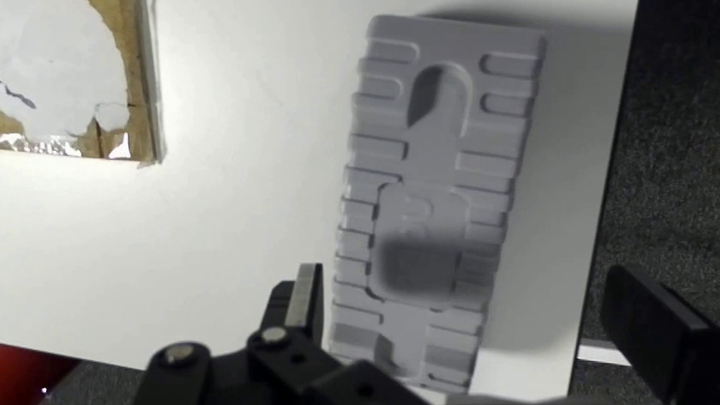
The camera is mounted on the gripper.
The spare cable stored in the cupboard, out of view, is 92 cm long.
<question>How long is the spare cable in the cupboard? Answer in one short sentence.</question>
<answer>The spare cable is 92 cm long.</answer>
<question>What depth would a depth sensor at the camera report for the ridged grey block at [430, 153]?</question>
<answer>15.8 centimetres</answer>
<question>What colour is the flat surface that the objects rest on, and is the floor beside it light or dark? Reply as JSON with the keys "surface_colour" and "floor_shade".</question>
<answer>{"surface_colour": "white", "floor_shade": "dark"}</answer>
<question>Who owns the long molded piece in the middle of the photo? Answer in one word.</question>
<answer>Unknown</answer>
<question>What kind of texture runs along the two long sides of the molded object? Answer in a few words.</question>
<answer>Raised ridges with grooves between</answer>
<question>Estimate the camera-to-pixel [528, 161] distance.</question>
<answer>20.1 centimetres</answer>
